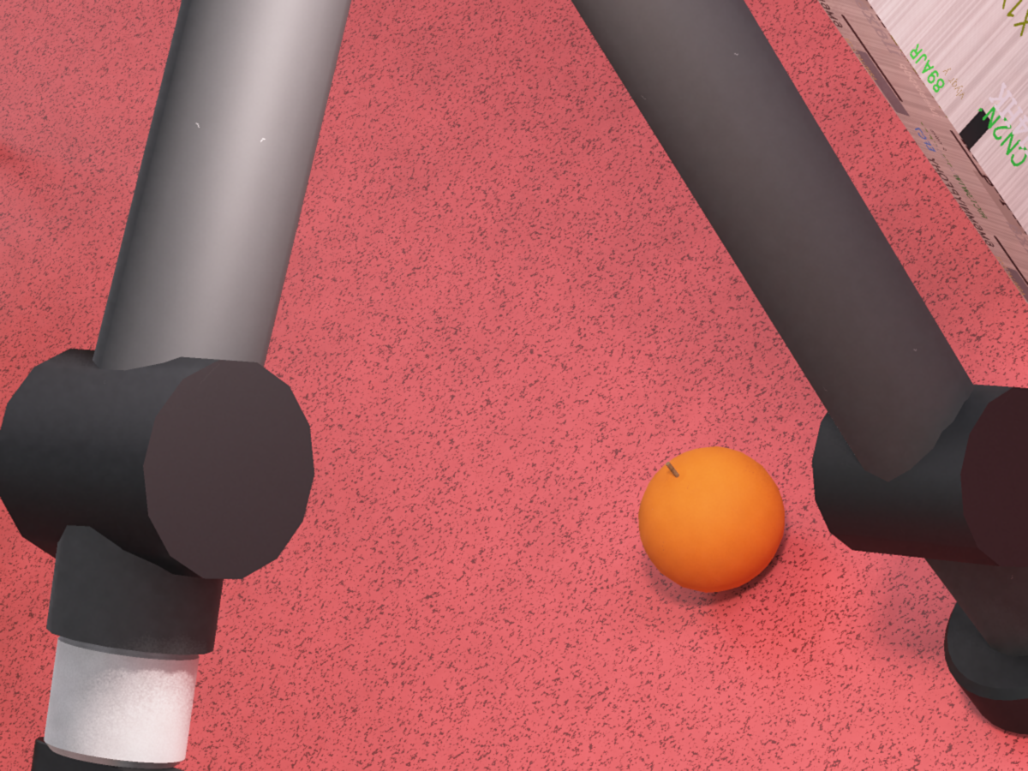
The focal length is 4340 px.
Give the depth of point <584, 497> relative to the camera. Use metres.
2.42 m
Estimate the distance from the camera to point <265, 128>. Use metres.
1.68 m
I'd like to know how much farther point <419, 255> is than point <209, 585> from where the camera is. Use metres.
1.01 m
Which is closest to the camera between point <1007, 604> and point <590, 107>?
point <1007, 604>
Can you tell how far point <762, 365> is from the camera (metres)?
2.41 m
Between point <265, 128> and point <419, 255>, how far is it (metres)?
1.00 m
